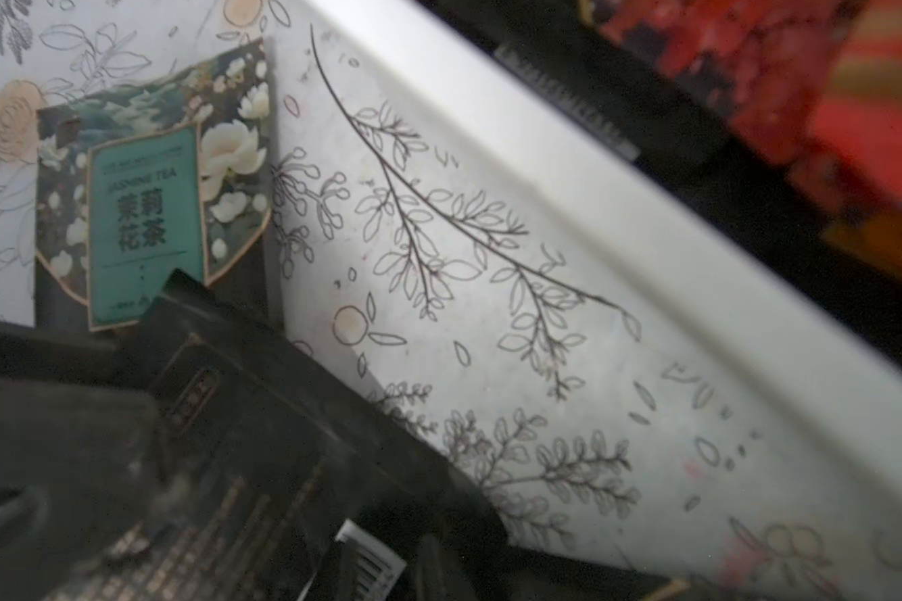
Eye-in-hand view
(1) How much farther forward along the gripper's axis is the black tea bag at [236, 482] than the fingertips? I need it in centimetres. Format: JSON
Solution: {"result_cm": 0.9}
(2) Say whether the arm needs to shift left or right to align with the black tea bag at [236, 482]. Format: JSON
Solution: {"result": "left"}
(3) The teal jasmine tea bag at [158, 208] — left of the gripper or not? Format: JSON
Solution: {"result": true}
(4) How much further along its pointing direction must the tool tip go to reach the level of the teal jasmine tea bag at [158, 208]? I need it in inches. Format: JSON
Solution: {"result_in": 2.3}
